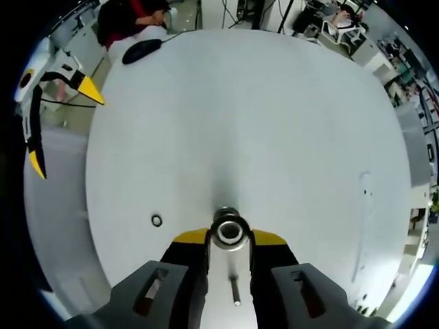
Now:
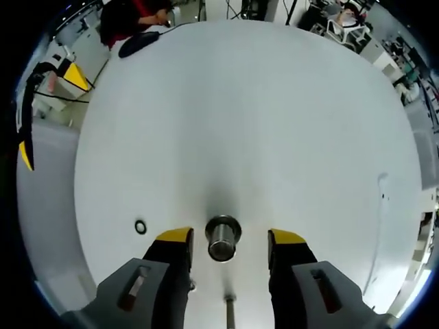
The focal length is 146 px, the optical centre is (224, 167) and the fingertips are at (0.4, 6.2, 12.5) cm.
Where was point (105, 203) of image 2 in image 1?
[120, 202]
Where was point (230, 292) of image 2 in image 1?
[233, 272]
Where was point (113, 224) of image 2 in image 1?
[129, 220]
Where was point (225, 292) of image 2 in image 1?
[229, 273]
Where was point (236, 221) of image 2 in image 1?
[239, 214]
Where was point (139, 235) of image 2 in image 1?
[155, 227]
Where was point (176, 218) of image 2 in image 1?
[186, 212]
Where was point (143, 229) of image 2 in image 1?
[159, 222]
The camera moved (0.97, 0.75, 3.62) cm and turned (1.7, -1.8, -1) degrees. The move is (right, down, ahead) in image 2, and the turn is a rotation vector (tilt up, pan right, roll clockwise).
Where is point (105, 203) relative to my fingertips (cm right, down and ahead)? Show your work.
In image 1: (120, 202)
Lens distortion: too large to triangulate
Depth ≈ 15.6 cm
Right of the camera ≈ -17.5 cm
Down from the camera ≈ 5.3 cm
From the fingertips = (right, down, depth) - fingertips = (-17.5, 5.3, 15.6) - (0.4, 6.2, 12.5) = (-17.9, -0.9, 3.1) cm
Between the fingers? no
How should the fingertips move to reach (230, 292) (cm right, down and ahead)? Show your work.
In image 1: (233, 272)
Lens distortion: too large to triangulate
Depth ≈ 13.5 cm
Right of the camera ≈ 0.7 cm
Down from the camera ≈ 15.9 cm
From the fingertips = (right, down, depth) - fingertips = (0.7, 15.9, 13.5) - (0.4, 6.2, 12.5) = (0.3, 9.7, 1.0) cm
Between the fingers? no
